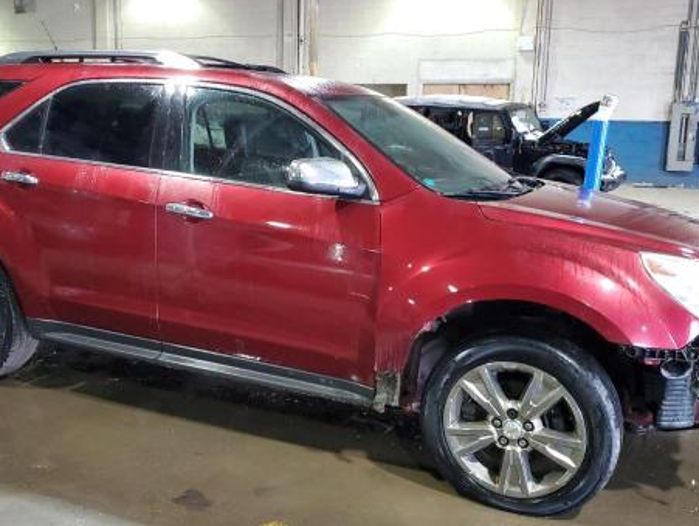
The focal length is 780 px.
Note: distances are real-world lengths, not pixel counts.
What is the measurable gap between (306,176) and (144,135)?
1.00m

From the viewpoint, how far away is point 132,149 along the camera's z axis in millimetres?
3663

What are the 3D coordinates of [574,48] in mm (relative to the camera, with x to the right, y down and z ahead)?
(4847, -4613, 17071)

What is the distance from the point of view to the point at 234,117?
11.5 ft

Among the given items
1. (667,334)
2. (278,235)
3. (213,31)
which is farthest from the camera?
(213,31)

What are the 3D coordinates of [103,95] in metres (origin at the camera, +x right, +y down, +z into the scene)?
(-1.20, -0.81, 3.80)

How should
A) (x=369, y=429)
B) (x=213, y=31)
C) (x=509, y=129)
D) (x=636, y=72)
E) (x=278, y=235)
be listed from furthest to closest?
(x=213, y=31) → (x=636, y=72) → (x=509, y=129) → (x=369, y=429) → (x=278, y=235)

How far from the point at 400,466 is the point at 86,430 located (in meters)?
1.52

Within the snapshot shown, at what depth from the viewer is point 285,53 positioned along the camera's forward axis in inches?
761

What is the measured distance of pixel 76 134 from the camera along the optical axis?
383 centimetres

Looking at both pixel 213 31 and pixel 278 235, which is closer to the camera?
pixel 278 235

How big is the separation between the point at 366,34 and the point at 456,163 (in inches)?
619

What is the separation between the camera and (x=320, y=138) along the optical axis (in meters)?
3.33

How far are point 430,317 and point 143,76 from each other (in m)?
1.84

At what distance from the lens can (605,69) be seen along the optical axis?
55.7 feet

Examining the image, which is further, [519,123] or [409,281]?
[519,123]

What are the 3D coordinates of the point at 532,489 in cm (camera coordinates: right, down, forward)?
(71, 88, 302)

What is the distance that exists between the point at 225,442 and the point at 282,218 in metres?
1.14

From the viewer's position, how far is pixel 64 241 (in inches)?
148

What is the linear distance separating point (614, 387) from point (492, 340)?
1.58 feet

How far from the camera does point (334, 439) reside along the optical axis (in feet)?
12.2

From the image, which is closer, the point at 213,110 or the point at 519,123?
the point at 213,110

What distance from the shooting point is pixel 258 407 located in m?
4.07
